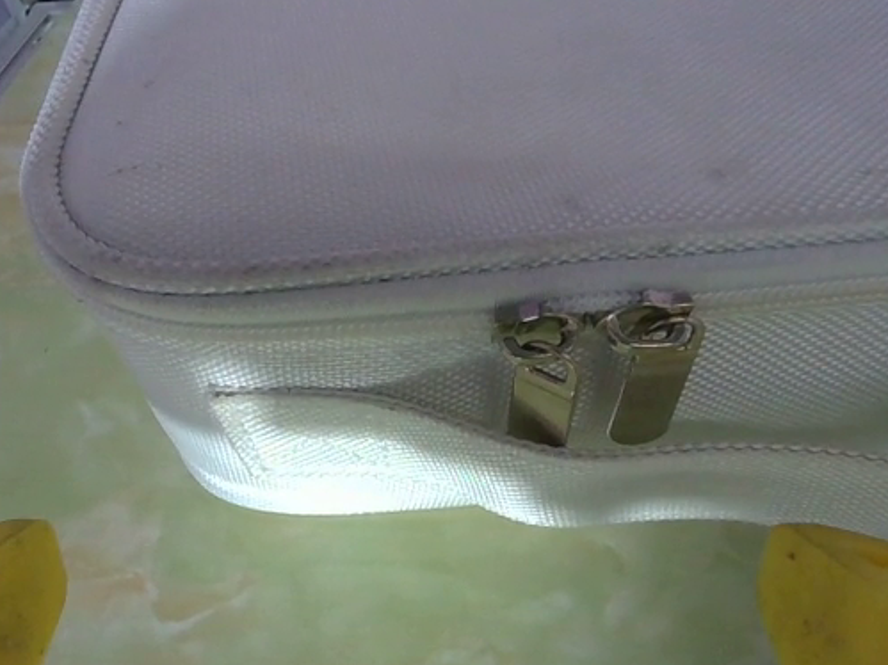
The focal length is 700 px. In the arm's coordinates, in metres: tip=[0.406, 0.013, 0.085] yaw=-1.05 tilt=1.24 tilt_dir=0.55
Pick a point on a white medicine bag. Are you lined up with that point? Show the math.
White medicine bag: pixel (508, 137)
Spot straight below the gripper: (428, 659)
Error right in the picture: about 0.017 m
Error up in the picture: about 0.054 m
Picture right, in the arm's axes = (cos(yaw), sin(yaw)) = (cos(-1.05), sin(-1.05)) = (0.498, -0.867)
Picture up, in the arm's axes = (-sin(yaw), cos(yaw)) = (0.867, 0.498)
Move = error right * picture right + error up * picture up = 0.017 * (0.498, -0.867) + 0.054 * (0.867, 0.498) = (0.055, 0.012) m
Goal = tip + move = (0.406, 0.013) + (0.055, 0.012) = (0.461, 0.025) m
Distance to move = sqrt(0.055^2 + 0.012^2) = 0.056 m
Lined up (within 0.02 m)? 0.056 >= 0.02, so no
